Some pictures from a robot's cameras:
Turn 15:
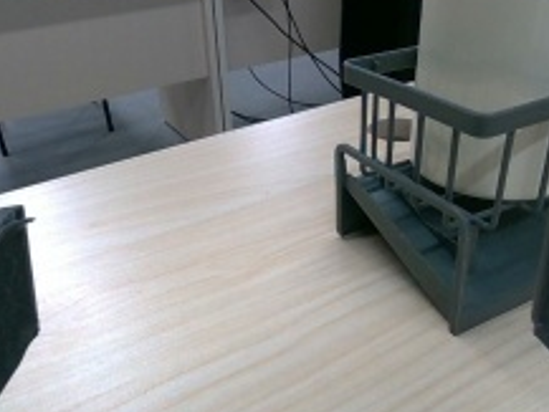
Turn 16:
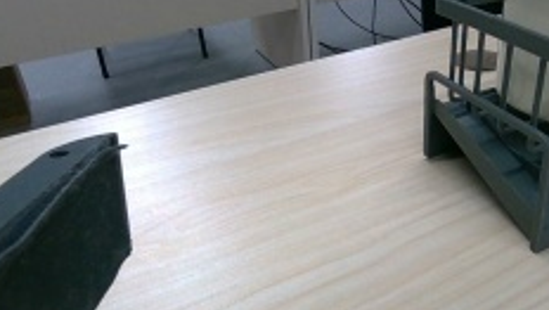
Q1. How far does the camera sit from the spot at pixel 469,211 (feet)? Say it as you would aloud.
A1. one foot

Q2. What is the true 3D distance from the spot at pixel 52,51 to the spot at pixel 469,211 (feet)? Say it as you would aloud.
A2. five feet

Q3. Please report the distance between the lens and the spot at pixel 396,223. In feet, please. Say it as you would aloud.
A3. one foot

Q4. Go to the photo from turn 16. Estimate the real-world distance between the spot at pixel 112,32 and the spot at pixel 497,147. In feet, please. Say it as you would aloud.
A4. five feet

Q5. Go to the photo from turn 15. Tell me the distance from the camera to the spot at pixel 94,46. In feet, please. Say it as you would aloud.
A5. five feet

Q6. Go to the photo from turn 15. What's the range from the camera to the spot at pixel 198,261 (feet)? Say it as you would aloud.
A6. one foot

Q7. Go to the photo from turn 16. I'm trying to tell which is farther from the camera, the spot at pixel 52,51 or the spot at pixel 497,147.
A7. the spot at pixel 52,51

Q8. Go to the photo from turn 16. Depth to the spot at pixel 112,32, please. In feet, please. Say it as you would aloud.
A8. five feet

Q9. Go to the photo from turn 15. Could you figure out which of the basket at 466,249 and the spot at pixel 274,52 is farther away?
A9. the spot at pixel 274,52

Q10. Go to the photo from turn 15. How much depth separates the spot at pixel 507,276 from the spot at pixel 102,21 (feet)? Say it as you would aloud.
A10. four feet

